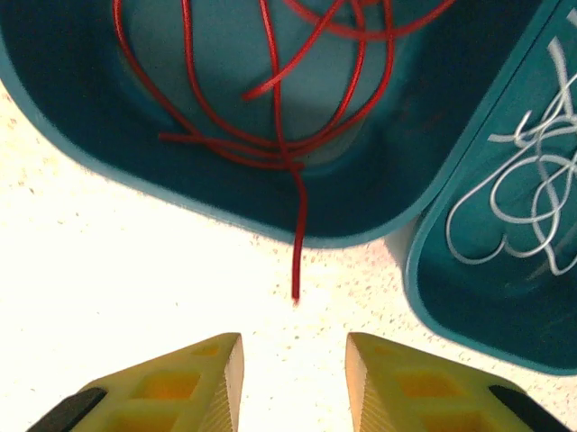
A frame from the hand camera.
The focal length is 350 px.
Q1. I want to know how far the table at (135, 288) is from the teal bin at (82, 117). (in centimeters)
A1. 11.6

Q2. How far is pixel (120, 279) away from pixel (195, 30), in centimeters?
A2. 14.3

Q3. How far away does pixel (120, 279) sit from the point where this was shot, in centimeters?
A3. 20.8

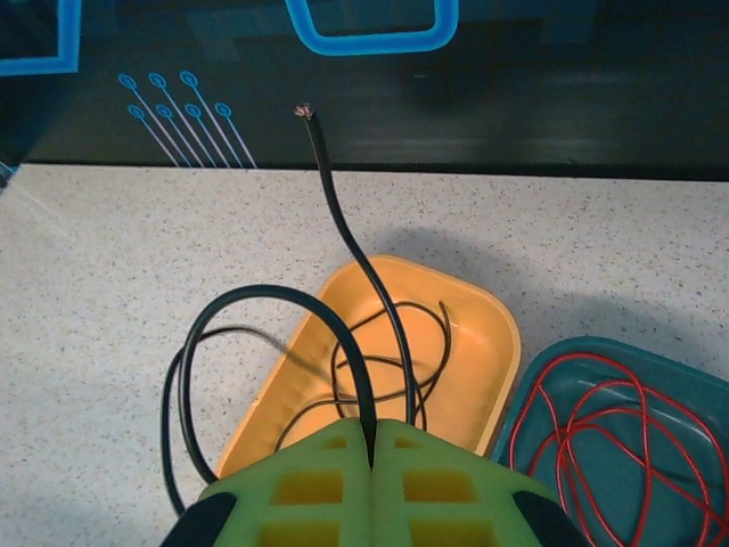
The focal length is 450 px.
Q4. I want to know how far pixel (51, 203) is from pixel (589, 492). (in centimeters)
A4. 67.7

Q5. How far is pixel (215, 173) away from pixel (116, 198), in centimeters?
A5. 13.4

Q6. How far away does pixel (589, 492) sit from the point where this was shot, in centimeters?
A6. 31.9

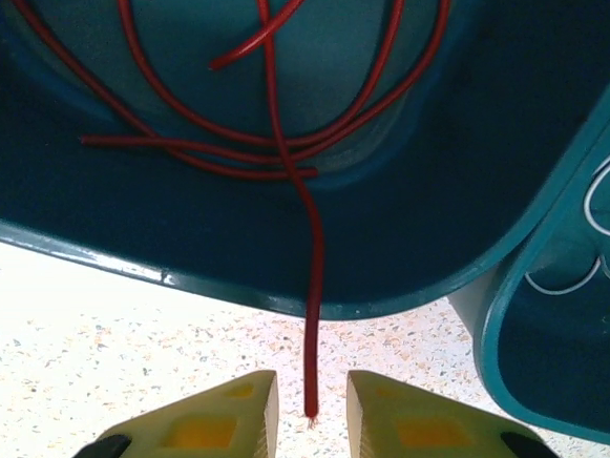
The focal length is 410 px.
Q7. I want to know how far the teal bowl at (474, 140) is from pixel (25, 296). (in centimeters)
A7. 17.0

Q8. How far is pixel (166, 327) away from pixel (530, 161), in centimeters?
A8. 14.7

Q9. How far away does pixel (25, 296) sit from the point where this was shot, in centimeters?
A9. 15.7

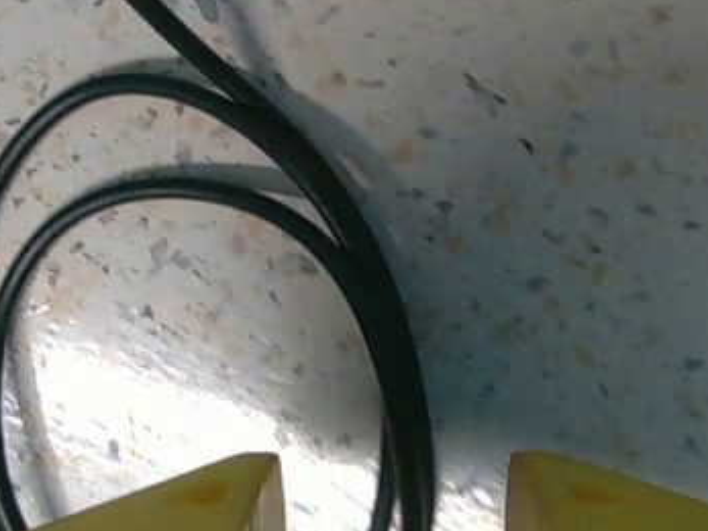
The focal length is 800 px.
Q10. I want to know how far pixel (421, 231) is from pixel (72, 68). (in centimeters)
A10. 5.6

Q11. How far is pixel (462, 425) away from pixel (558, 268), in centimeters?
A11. 2.6

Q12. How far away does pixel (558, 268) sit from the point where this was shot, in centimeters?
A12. 10.8

